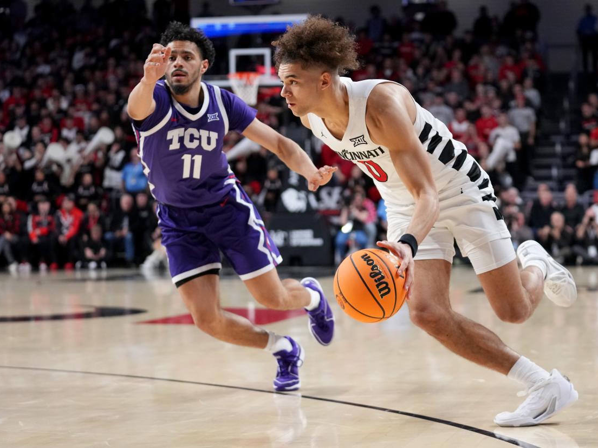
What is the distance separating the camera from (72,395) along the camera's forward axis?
189 inches

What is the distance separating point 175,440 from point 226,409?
2.10 feet

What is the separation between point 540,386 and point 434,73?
14479mm

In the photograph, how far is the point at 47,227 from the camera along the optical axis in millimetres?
16459

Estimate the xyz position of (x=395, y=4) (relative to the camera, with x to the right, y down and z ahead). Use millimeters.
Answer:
(2501, -5697, 22037)

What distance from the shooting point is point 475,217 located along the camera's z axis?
4.34 metres

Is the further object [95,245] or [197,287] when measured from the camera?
[95,245]

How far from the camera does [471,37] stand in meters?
19.2

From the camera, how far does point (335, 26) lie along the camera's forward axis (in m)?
4.02

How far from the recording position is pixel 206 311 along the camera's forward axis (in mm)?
4947

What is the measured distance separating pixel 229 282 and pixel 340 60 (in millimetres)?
8530

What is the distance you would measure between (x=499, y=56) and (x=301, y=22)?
15.0m

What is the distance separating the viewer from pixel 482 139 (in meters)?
16.0

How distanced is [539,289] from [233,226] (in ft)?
5.91

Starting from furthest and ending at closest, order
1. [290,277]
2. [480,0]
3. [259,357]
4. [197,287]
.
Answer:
[480,0]
[290,277]
[259,357]
[197,287]

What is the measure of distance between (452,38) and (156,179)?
15.1 metres

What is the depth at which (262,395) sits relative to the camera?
15.8ft

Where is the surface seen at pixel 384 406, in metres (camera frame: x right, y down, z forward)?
(0.45, 0.95, 4.46)

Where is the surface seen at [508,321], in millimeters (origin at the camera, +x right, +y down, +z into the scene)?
(1064, 494, 4325)

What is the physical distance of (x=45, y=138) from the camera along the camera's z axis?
60.2 feet

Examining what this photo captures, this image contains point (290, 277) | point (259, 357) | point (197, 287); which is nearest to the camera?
point (197, 287)

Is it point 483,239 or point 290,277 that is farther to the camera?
point 290,277

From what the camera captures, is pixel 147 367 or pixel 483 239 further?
pixel 147 367
